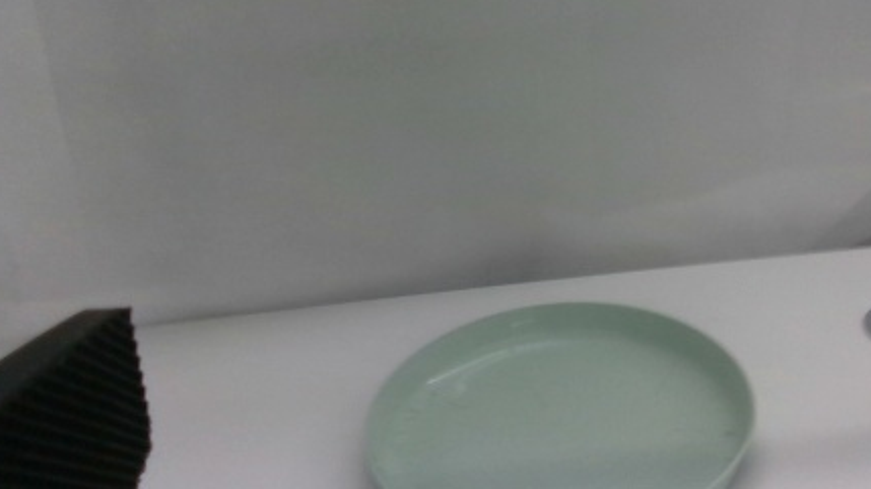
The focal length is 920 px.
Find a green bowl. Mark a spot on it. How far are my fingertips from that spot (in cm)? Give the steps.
Where the fingertips would meet: at (534, 376), depth ≈ 11.9 cm
Green bowl: at (565, 406), depth ≈ 46.5 cm
Forward = object depth - fingertip depth = 46.5 - 11.9 = 34.6 cm
Right of the fingertips ≈ 3.7 cm
Down from the fingertips ≈ 10.9 cm
Total distance = √(forward² + right² + down²) = √(34.6² + 3.7² + 10.9²) = 36.5 cm
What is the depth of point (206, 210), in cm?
60.2
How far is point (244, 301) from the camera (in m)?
0.624
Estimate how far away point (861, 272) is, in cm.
57.7
